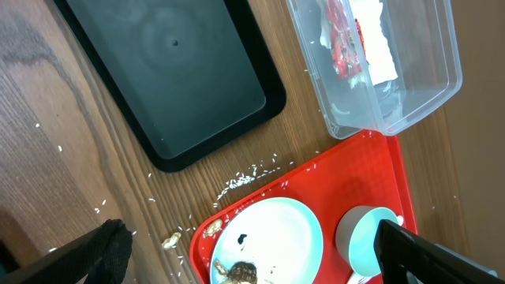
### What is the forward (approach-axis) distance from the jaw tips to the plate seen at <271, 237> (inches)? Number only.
8.3

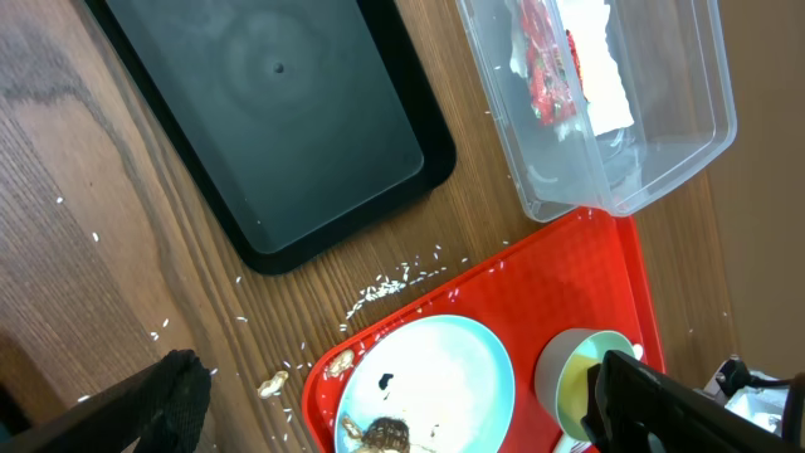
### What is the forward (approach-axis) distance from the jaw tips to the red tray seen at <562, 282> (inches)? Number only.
12.1

